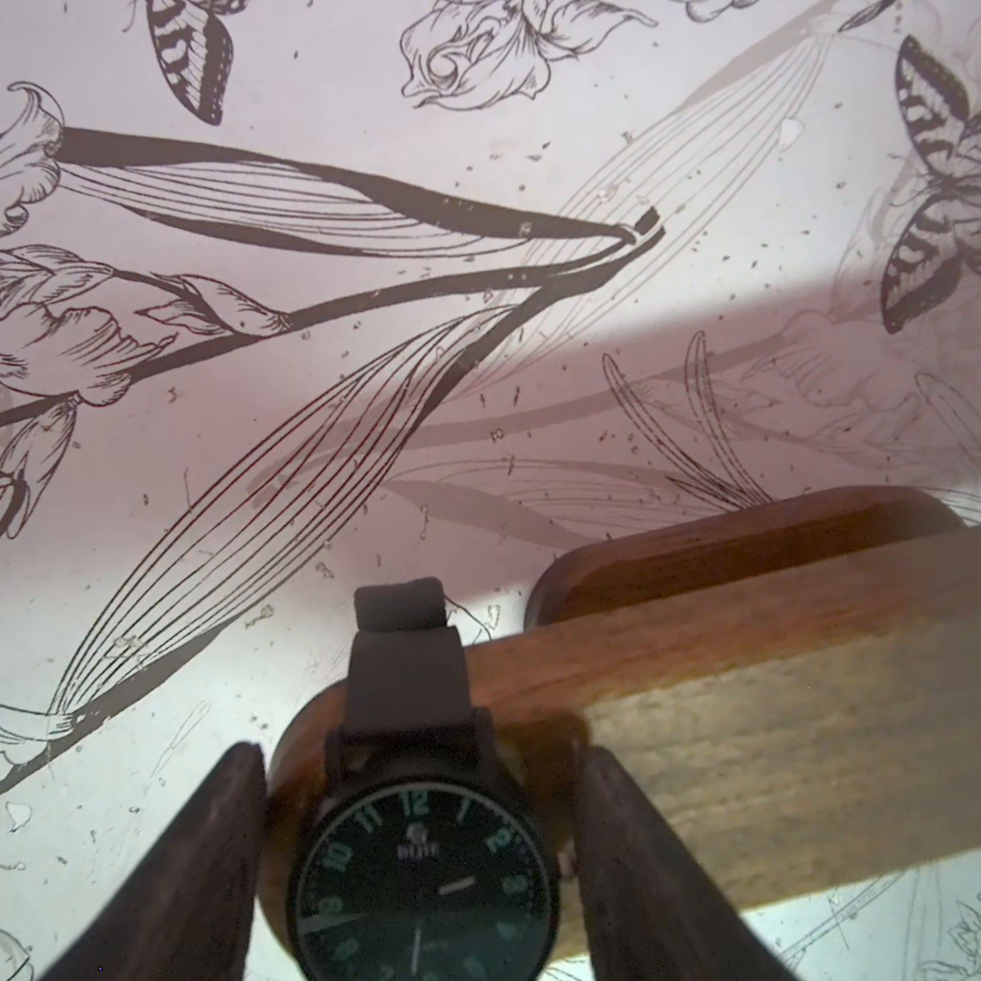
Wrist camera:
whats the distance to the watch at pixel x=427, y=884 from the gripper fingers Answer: About 0.7 inches.
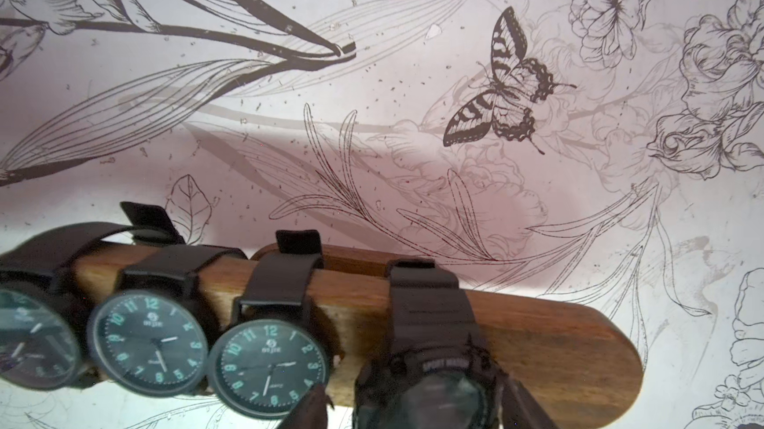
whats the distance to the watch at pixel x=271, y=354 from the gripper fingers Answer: About 2.0 inches.
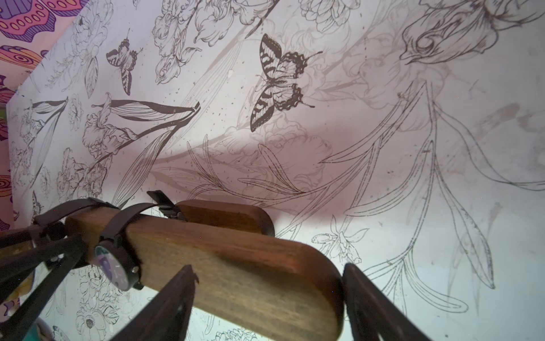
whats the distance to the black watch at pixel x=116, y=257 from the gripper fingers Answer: About 4.5 inches.
